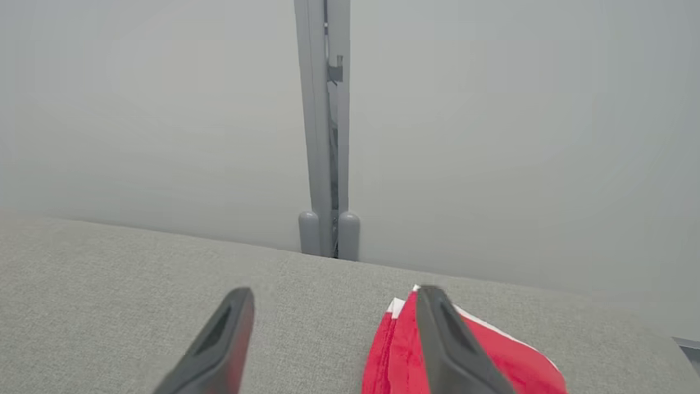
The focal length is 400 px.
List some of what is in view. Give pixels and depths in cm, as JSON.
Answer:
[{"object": "folded garment", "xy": [535, 390], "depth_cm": 27.3}]

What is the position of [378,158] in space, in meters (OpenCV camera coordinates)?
(0.045, -0.062, 0.670)

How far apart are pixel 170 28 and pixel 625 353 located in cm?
68.5

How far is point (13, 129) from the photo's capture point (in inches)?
30.04

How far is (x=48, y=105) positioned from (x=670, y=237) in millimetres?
1078

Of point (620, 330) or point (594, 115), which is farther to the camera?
point (594, 115)

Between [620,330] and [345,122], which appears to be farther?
[345,122]

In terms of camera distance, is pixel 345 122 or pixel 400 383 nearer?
pixel 400 383

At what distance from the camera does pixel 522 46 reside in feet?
1.759

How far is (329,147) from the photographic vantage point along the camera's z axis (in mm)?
680

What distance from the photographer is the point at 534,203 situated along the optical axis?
0.659 m

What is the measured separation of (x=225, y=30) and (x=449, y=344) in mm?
602

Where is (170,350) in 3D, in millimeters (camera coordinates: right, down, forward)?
(-155, 133, 333)

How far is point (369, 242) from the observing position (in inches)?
30.62

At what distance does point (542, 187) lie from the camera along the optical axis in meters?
0.639

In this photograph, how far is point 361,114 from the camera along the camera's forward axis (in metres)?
0.632

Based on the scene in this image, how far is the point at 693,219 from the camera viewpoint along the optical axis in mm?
620

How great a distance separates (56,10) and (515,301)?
2.498ft
